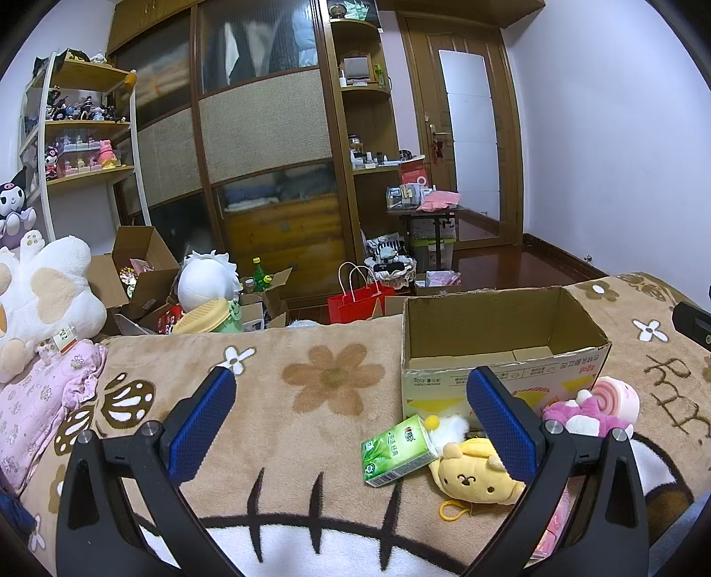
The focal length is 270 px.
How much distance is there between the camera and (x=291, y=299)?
156.0 cm

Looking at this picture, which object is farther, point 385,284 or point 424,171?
point 424,171

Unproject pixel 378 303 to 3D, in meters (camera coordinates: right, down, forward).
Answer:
(0.093, 0.047, 0.952)

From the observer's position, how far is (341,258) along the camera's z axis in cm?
149.0

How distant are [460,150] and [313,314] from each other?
1.592 metres

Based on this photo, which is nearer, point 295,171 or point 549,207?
point 295,171

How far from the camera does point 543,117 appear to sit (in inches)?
54.00

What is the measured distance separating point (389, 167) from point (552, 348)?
3.883 ft

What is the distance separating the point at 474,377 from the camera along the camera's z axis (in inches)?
3.83

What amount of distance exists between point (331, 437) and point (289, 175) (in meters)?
1.315

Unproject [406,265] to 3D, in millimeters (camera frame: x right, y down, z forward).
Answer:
(282, -127, 1388)

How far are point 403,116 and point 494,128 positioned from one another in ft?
2.534

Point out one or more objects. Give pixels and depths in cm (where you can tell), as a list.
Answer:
- beige flowered blanket [311, 426]: 31.9 cm
- yellow plush [476, 475]: 17.9 cm
- green tissue pack [398, 448]: 23.4 cm
- large white plush [40, 293]
- red bag [358, 302]: 93.0 cm

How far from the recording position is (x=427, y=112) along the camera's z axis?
160.9cm

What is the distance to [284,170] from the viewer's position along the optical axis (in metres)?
1.305

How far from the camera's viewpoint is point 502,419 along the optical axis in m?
0.073

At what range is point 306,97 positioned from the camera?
105.5cm

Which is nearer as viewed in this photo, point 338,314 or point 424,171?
point 338,314
